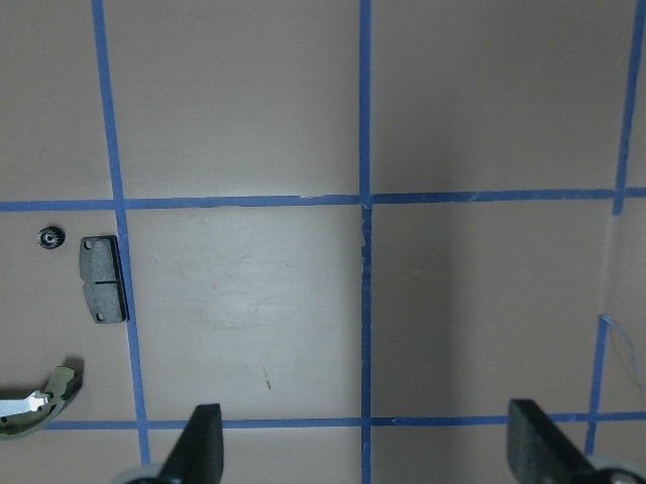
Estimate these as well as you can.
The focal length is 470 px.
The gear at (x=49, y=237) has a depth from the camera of 46.3 cm.
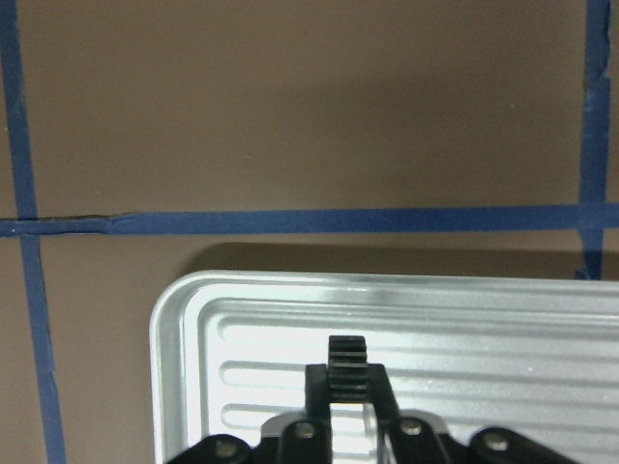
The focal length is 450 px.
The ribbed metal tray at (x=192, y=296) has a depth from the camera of 19.7 cm.
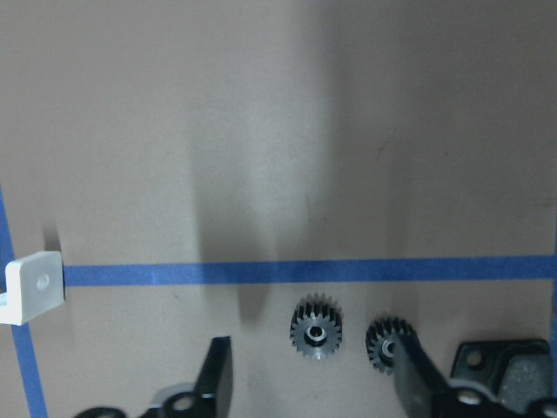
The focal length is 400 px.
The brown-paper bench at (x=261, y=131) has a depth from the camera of 16.2 cm.
